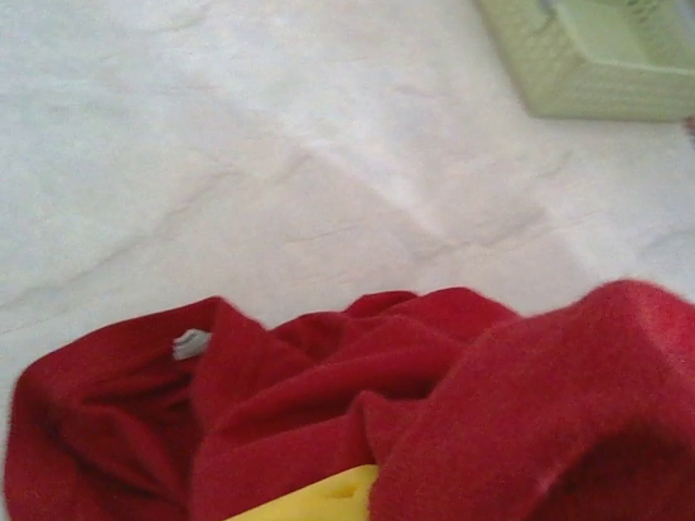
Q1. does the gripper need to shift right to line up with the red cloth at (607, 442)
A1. yep

